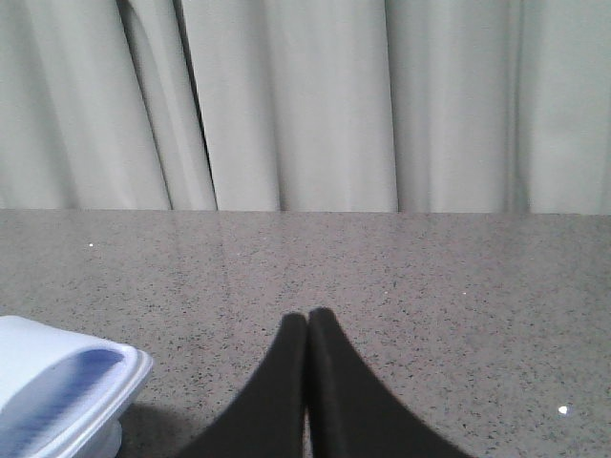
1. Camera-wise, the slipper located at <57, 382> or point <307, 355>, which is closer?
Point <307, 355> is closest.
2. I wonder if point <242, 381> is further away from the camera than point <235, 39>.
no
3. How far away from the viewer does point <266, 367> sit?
Somewhere near 0.087 m.
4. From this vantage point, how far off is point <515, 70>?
Roughly 0.565 m.
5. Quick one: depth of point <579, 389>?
Point <579, 389> sits about 0.326 m away.
